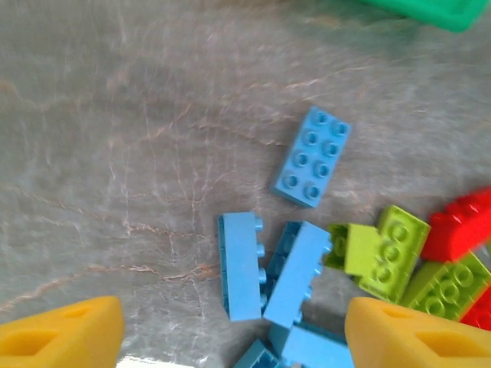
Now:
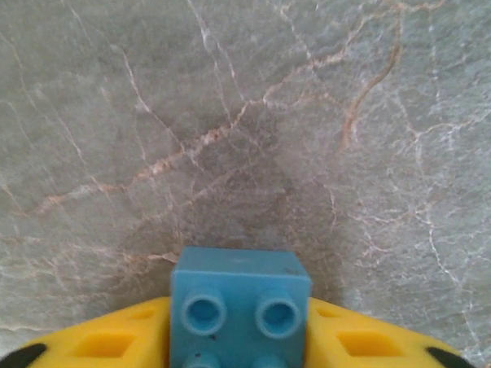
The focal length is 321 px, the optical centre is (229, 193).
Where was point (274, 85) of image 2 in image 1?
[339, 71]
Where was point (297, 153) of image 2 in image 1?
[342, 95]
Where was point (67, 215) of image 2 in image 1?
[259, 92]
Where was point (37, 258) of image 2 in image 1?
[243, 104]
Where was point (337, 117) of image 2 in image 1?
[357, 87]
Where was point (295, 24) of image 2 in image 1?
[348, 54]
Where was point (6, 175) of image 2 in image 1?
[241, 71]
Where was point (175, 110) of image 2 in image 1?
[305, 68]
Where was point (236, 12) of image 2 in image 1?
[331, 45]
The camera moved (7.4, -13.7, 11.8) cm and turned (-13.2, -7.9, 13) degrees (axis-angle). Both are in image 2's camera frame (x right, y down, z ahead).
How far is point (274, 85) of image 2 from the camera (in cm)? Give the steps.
Match in image 1: (339, 71)
Lens distortion: small
Without the rotation = (339, 71) rotated by (13.2, 7.9, -13) degrees = (364, -67)
Shift in y = -67 - 85 = -152 px
Pixels from centre = -67 - 193 = -260 px
Depth = (focal length * move down - pixels from centre * move ahead) / shift = (321 * (-13.7) - (-260) * 11.8) / (-152) = (-4397.7 - (-3068)) / (-152) = -1329.7 / (-152) = 8.7 cm
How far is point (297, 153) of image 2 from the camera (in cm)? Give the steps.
Match in image 1: (342, 95)
Lens distortion: small
Without the rotation = (342, 95) rotated by (13.2, 7.9, -13) degrees = (372, -37)
Shift in y = -37 - 153 = -190 px
Pixels from centre = -37 - 193 = -230 px
Depth = (focal length * move down - pixels from centre * move ahead) / shift = (321 * (-13.7) - (-230) * 11.8) / (-190) = (-4397.7 - (-2714)) / (-190) = -1683.7 / (-190) = 8.9 cm
